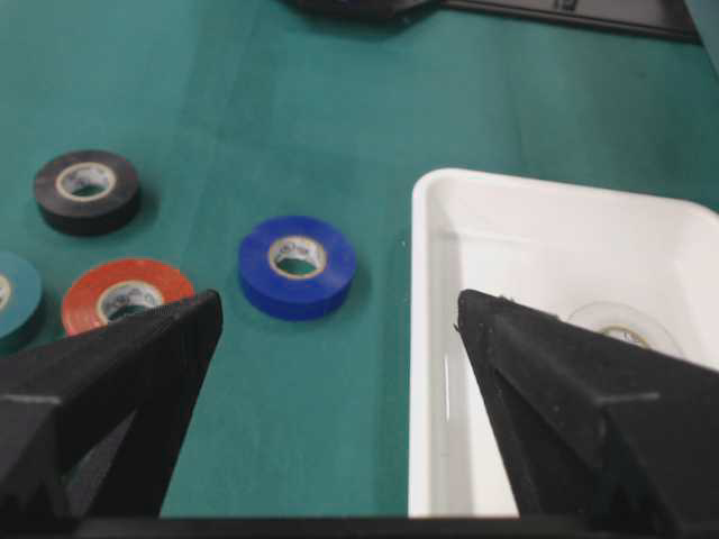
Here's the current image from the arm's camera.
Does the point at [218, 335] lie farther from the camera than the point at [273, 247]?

No.

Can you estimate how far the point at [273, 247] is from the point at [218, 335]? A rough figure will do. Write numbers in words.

Thirty-one centimetres.

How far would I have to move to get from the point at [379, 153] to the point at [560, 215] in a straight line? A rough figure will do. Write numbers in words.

Fourteen centimetres.

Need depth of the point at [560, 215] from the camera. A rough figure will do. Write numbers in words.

Fifty centimetres.

